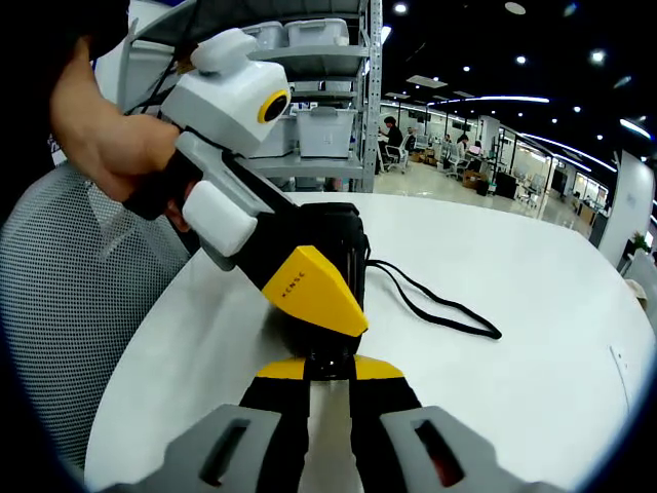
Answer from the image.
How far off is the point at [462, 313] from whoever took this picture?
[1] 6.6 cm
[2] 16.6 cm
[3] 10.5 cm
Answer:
[2]
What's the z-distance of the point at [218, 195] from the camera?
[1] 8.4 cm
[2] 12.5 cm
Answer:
[1]
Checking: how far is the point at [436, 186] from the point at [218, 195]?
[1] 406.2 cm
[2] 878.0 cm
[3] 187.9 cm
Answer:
[1]
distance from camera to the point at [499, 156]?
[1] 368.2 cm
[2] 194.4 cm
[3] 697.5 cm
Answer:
[1]
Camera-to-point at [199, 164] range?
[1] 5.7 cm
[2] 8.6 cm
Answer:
[2]
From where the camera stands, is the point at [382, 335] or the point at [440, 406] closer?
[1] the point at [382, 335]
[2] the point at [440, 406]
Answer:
[2]
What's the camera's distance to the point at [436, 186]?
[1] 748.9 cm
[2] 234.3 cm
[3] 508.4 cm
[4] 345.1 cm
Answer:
[4]
